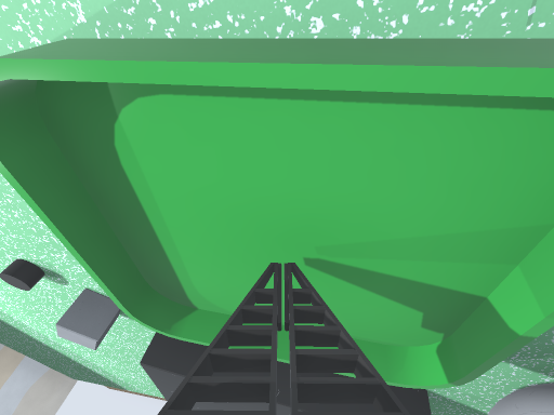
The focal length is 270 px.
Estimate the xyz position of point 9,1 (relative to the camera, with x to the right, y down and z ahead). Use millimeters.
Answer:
(-75, -58, 76)

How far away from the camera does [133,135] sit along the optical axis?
0.310ft

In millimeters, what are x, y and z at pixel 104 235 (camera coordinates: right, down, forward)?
(-86, 14, 133)

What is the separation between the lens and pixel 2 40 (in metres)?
0.08

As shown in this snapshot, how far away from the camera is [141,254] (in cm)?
14.9

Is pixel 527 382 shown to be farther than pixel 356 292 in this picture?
Yes

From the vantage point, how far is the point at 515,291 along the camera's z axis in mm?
98

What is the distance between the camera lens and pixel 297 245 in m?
0.12

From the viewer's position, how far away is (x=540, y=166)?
0.240ft

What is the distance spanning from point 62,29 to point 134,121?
0.097 ft

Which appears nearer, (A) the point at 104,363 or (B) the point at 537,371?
(B) the point at 537,371

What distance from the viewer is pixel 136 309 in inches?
6.39

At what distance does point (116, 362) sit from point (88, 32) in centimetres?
41.4

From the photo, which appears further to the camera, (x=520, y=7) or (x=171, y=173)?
(x=171, y=173)

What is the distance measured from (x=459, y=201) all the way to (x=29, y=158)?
148mm

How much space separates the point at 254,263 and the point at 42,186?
0.297 feet

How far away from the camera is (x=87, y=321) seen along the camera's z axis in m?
0.19
